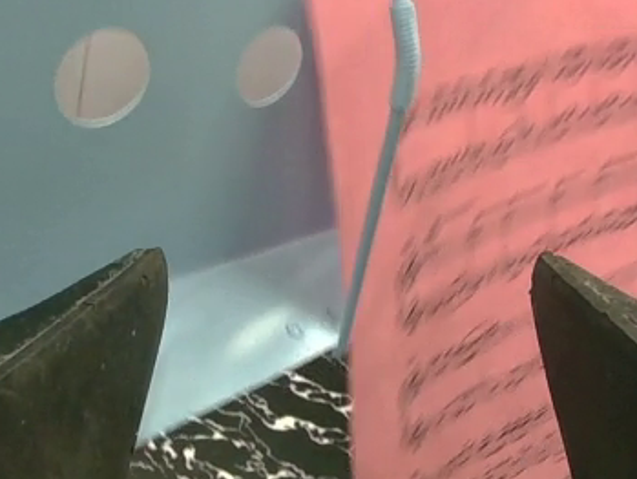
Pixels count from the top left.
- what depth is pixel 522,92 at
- 7.9 inches
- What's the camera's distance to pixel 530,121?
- 8.1 inches
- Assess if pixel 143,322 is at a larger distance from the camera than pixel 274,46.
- nope
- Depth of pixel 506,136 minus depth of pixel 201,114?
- 1.7 inches
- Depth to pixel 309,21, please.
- 6.4 inches
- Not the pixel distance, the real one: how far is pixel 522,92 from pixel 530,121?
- 0.4 inches
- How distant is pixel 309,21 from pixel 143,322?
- 3.0 inches
